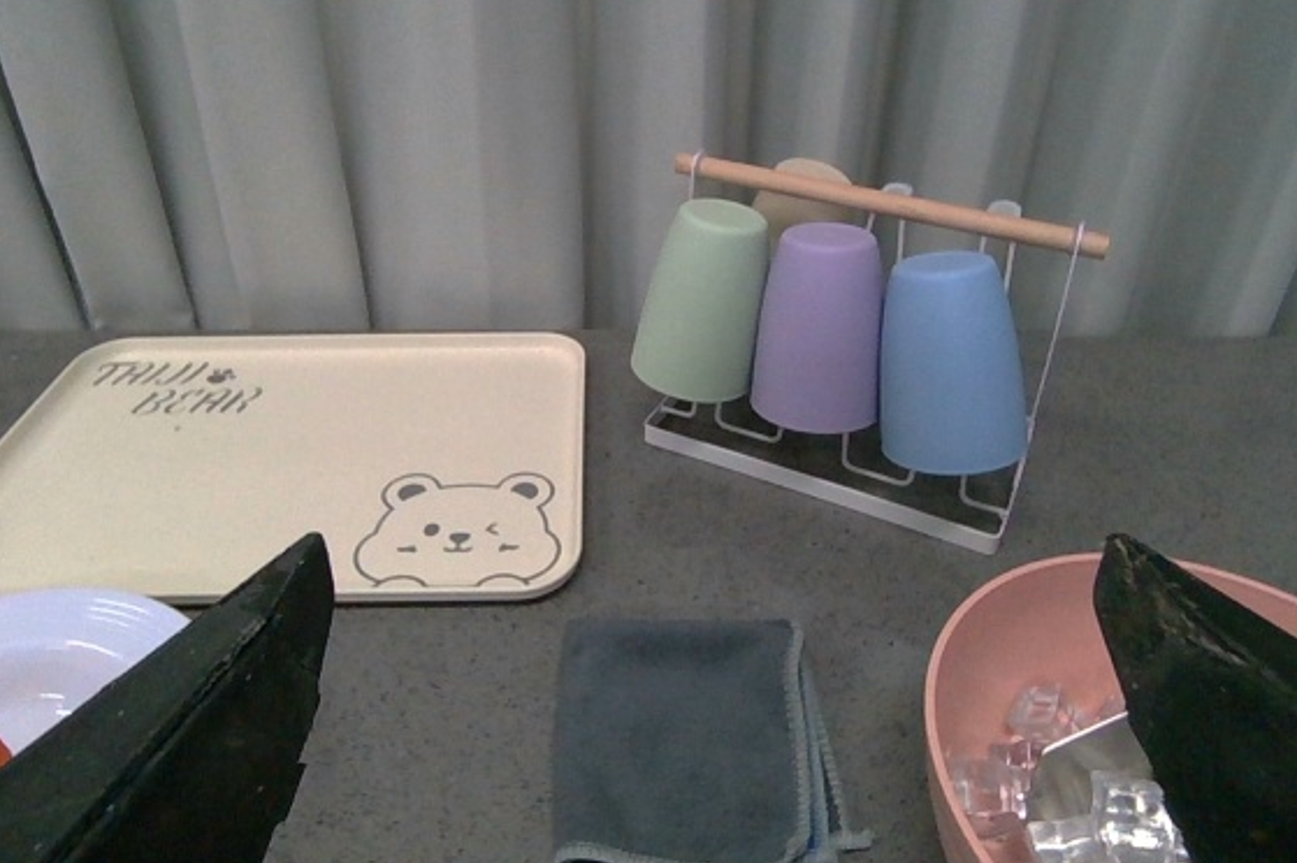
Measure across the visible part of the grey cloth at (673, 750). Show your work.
True size ≈ 12.4 cm
Edge pixels: (553, 750), (829, 750)
Apparent size = 829 − 553 = 276 px
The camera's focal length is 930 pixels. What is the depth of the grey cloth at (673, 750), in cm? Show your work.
Depth = focal length × true size ÷ apparent size = 930 × 12.4 ÷ 276 = 41.8 cm
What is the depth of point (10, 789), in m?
0.065
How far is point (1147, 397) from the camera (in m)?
0.677
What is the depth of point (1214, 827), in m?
0.083
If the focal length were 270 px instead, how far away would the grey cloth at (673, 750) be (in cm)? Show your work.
Depth = focal length × true size ÷ apparent size = 270 × 12.4 ÷ 276 = 12.1 cm
